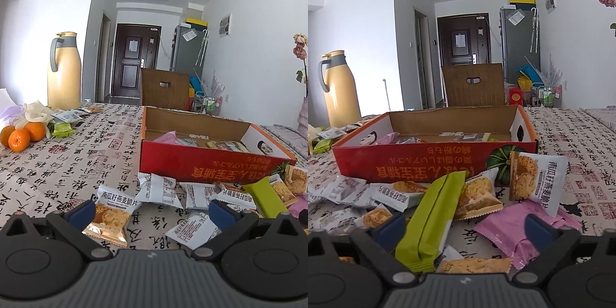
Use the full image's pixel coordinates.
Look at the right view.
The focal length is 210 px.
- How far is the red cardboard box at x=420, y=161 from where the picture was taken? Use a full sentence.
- From the lens, the red cardboard box at x=420, y=161 is about 0.291 meters away.
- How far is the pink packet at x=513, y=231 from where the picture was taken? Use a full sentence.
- From the lens, the pink packet at x=513, y=231 is about 0.187 meters away.
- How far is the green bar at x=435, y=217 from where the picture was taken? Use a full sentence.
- From the lens, the green bar at x=435, y=217 is about 0.186 meters away.
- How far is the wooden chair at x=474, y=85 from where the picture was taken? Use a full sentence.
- From the lens, the wooden chair at x=474, y=85 is about 1.278 meters away.
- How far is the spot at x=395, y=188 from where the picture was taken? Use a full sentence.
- From the lens, the spot at x=395, y=188 is about 0.268 meters away.
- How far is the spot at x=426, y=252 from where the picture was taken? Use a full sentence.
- From the lens, the spot at x=426, y=252 is about 0.149 meters away.
